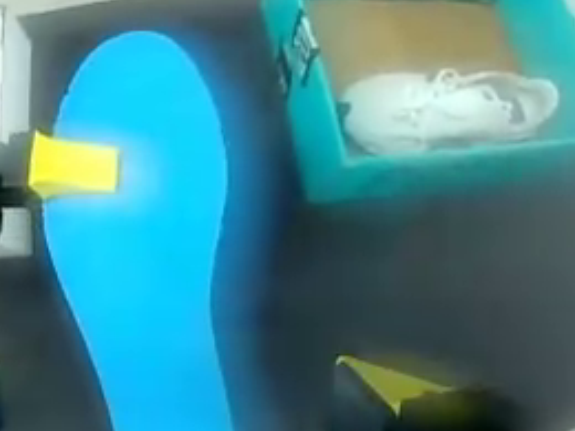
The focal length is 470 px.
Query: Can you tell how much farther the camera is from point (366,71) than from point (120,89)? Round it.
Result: About 38 centimeters
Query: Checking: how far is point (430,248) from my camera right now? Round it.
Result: About 57 centimeters
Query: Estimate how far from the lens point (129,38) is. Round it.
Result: About 23 centimeters
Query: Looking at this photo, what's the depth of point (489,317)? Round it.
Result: About 57 centimeters
